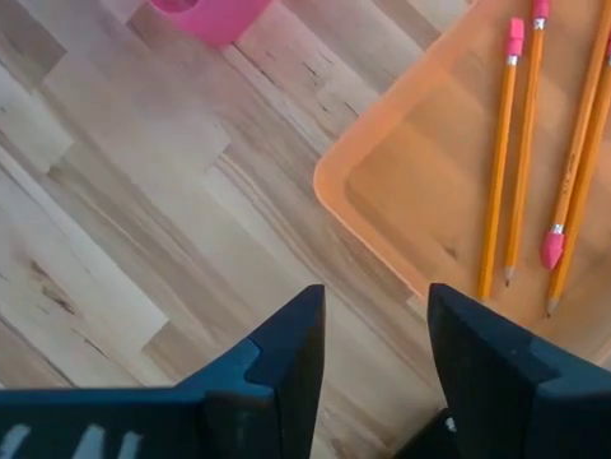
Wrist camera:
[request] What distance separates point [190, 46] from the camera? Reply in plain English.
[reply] That's 12.1 inches.
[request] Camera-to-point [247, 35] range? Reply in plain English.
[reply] Close to 11.9 inches.
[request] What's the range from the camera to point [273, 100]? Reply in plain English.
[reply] Depth: 11.8 inches.
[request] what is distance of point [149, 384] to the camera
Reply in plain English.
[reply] Depth: 12.5 inches.
